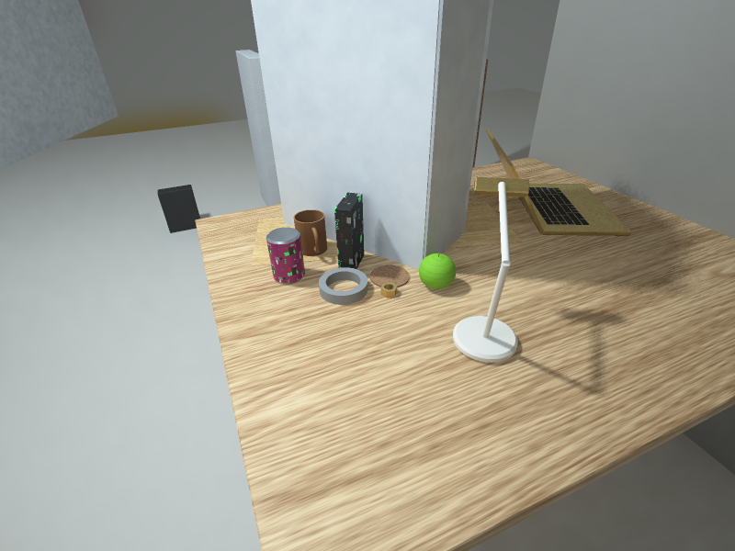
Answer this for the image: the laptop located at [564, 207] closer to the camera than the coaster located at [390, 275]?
Nope
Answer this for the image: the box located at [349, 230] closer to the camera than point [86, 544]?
Yep
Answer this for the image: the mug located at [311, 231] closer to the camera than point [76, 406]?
Yep
